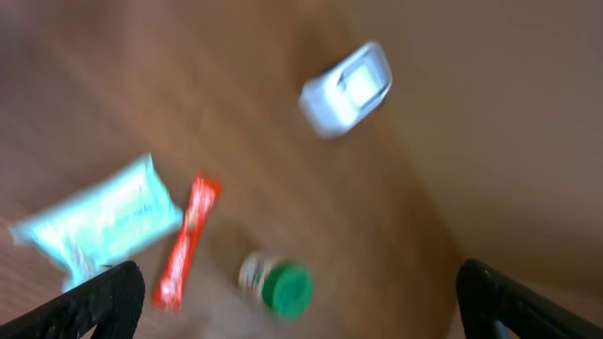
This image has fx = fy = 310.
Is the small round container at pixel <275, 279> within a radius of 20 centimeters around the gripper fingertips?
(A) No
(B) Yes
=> A
